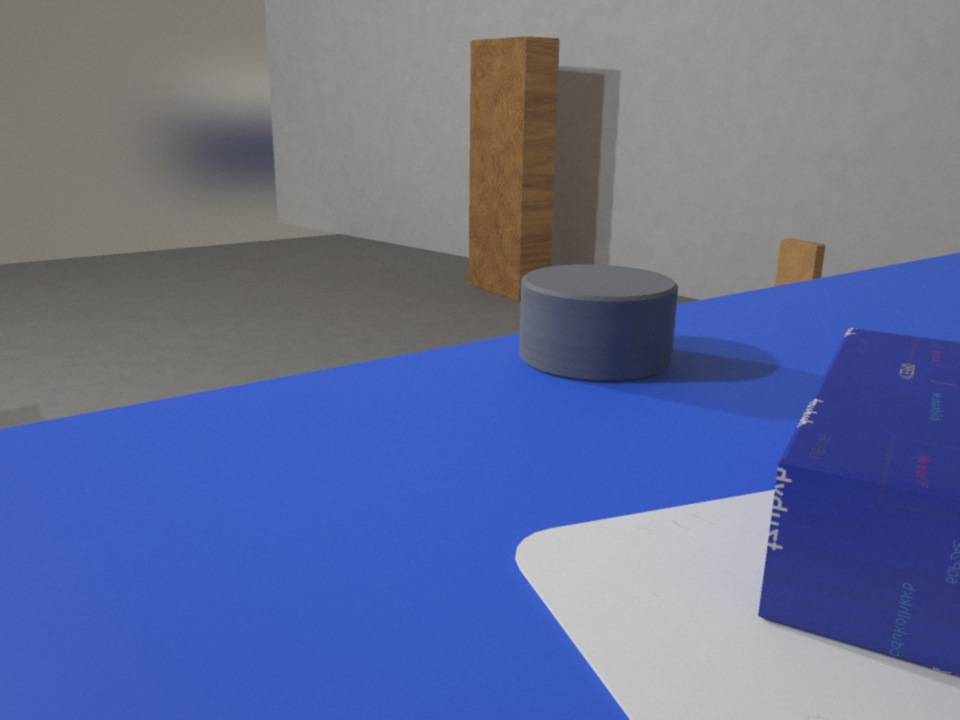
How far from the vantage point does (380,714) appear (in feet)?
0.357

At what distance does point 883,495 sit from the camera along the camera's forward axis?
11.4 cm

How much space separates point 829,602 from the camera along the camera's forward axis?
4.80 inches

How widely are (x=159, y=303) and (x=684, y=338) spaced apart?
3.243 meters

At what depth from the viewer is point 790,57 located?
2.966 m

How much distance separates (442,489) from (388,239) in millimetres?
4487

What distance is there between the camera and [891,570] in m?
0.116

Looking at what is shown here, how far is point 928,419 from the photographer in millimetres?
135

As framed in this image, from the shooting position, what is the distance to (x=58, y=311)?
310.3 cm

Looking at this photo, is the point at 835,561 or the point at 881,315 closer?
the point at 835,561

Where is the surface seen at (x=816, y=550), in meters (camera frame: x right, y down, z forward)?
(0.049, 0.028, 0.121)

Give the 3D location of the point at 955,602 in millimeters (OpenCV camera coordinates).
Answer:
(65, 33, 113)

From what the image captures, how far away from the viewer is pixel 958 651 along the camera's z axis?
0.377 feet

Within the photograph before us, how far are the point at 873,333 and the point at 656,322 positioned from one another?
0.062 meters

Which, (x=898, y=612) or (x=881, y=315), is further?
(x=881, y=315)

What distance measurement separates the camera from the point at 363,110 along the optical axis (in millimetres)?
4480

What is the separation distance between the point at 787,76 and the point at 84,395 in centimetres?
254.5

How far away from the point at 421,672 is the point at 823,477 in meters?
0.063

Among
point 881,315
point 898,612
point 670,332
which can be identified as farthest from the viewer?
point 881,315

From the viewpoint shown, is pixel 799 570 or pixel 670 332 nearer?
pixel 799 570

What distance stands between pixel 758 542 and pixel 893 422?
0.033m

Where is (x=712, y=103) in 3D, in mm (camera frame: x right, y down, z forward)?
(889, -981, 3193)

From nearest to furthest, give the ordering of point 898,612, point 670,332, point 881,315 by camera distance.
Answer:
point 898,612, point 670,332, point 881,315
